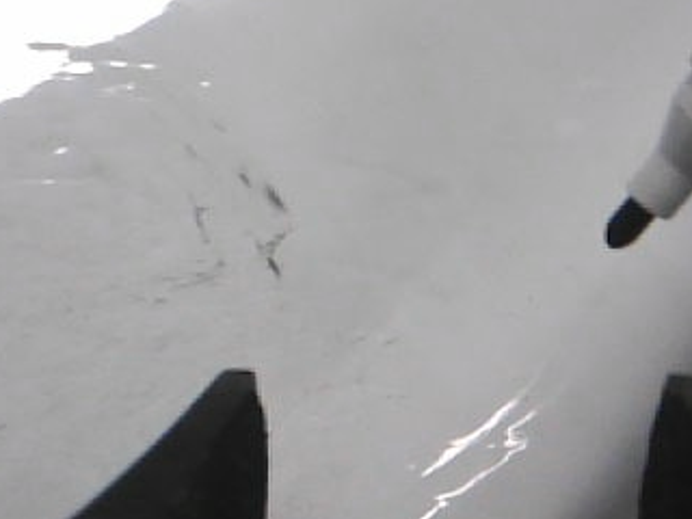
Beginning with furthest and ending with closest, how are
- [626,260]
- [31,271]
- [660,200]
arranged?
[626,260], [31,271], [660,200]

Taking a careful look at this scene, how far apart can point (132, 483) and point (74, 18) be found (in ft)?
0.497

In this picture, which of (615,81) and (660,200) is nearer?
(660,200)

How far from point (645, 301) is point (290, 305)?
0.078 meters

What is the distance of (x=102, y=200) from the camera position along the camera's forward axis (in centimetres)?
21.3

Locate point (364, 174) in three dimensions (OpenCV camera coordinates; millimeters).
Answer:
(4, -18, 225)

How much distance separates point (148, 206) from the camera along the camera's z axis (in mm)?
215

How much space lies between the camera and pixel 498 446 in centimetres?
21.7

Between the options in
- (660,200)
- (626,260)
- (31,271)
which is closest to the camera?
(660,200)

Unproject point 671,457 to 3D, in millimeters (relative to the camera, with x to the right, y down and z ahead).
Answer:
(31, 19, 102)

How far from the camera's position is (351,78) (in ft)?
0.756

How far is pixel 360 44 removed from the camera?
233 millimetres

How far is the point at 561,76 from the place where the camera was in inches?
9.47

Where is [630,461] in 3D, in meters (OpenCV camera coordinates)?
(0.059, 0.042, 0.221)

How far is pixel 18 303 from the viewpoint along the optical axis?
206mm

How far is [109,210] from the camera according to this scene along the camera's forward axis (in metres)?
0.213

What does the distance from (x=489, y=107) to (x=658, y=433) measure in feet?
0.453

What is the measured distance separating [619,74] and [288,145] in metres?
0.081

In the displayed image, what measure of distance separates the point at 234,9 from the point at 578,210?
87 millimetres

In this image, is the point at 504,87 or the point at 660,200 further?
the point at 504,87

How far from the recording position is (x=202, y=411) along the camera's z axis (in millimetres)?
104
